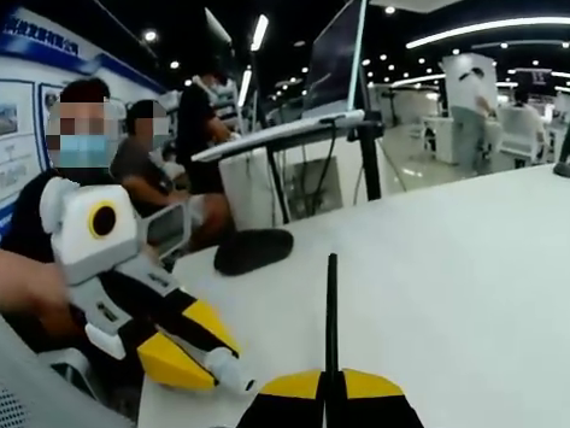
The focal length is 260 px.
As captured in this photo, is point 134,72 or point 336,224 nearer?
point 336,224

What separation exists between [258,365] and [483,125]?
12.241ft

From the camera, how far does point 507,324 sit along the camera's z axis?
0.121 metres

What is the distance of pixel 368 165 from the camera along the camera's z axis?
557 mm

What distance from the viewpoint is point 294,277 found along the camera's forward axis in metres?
0.257

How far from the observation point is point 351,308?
19.5 cm

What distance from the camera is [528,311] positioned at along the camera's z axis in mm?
121

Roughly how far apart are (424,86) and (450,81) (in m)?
0.620

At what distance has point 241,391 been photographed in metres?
0.114

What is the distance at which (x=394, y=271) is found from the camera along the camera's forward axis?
22.5cm

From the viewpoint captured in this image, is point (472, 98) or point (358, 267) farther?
point (472, 98)

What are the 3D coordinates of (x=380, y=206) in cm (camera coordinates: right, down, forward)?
(15.0, -1.4, 38.7)

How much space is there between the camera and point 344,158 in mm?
1944

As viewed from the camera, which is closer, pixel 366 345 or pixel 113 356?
pixel 113 356

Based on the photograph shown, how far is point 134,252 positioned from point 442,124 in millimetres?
4323

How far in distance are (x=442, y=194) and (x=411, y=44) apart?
601.8 centimetres

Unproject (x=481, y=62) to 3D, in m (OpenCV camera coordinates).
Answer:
(3.814, -3.388, 3.408)
